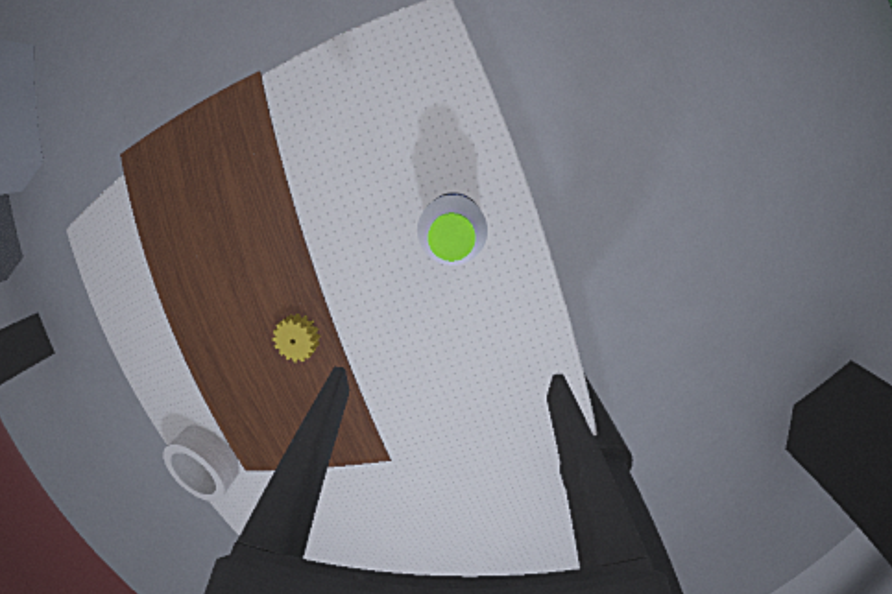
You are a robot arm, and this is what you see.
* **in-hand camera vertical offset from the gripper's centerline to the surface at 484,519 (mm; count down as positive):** 392
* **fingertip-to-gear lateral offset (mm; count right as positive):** -152
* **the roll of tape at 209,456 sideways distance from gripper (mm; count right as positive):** -303
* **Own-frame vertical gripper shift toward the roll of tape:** down
